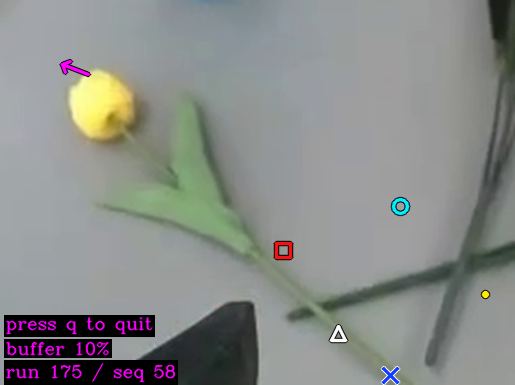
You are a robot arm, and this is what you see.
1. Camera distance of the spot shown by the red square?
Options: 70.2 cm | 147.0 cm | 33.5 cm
33.5 cm
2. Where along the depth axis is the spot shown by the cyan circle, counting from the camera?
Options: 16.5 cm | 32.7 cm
32.7 cm
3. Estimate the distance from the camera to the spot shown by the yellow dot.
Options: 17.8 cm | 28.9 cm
28.9 cm
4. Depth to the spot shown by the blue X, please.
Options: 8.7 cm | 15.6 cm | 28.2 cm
28.2 cm
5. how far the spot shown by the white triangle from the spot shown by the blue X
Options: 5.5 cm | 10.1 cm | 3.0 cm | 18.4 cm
3.0 cm
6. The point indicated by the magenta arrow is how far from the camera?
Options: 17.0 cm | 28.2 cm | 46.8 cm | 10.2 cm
46.8 cm
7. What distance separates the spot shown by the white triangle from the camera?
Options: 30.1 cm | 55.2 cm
30.1 cm
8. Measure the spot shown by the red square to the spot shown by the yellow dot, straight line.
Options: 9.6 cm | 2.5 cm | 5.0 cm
9.6 cm
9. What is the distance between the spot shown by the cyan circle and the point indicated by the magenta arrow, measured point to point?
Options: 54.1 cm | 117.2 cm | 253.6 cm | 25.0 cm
25.0 cm
